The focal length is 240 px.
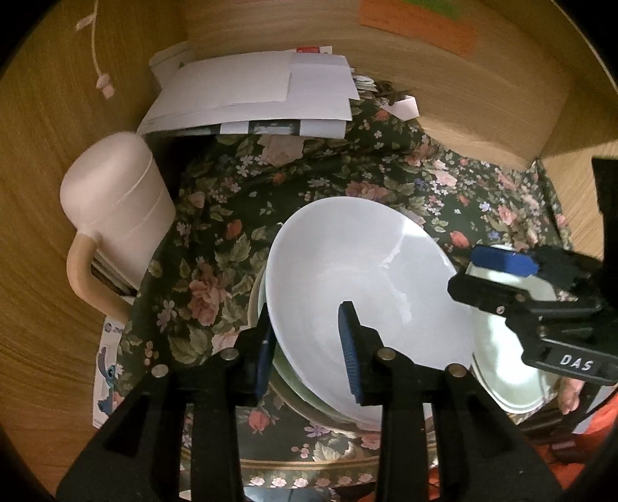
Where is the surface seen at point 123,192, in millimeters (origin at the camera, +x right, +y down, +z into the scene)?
(-115, -35, 111)

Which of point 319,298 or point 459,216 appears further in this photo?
point 459,216

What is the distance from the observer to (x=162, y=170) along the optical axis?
0.210m

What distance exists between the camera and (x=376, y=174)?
0.311 m

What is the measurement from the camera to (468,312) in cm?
13.4

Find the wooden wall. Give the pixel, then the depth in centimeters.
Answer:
[464, 116], 33.2 centimeters

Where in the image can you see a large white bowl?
(359, 286)

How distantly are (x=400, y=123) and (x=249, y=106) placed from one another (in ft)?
0.665

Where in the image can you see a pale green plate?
(510, 371)

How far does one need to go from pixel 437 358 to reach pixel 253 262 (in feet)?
0.570

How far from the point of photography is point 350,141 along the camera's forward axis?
26.4cm

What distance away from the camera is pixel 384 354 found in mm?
75

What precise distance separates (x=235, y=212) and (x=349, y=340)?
20.8 cm

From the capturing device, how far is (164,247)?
0.514 ft

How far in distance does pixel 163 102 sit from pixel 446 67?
0.422 m

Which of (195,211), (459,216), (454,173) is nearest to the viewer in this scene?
(195,211)

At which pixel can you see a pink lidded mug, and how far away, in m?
(116,216), 0.113 m

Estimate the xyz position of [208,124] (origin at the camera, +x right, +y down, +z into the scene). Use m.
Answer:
(-0.090, -0.111, 0.178)

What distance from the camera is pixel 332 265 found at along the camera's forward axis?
0.500 feet

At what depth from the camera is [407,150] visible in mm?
309

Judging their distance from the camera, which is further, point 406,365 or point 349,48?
point 349,48
